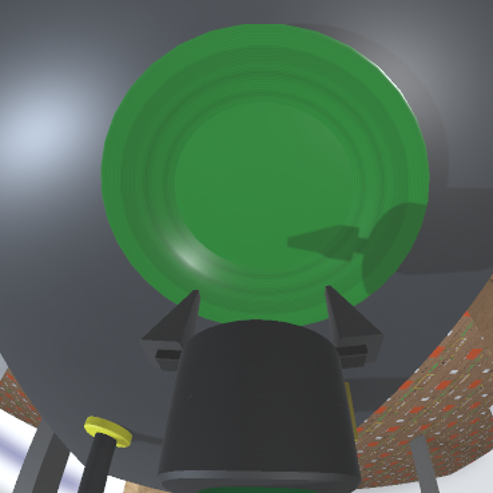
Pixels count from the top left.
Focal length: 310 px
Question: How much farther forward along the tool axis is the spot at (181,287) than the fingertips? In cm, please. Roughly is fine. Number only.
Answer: 4

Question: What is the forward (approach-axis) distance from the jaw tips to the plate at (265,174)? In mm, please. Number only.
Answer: 52

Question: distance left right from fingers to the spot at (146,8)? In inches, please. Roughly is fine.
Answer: left: 3

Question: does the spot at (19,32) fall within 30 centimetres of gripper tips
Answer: Yes.

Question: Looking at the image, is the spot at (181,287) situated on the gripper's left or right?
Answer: left

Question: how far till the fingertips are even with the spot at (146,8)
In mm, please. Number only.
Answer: 61

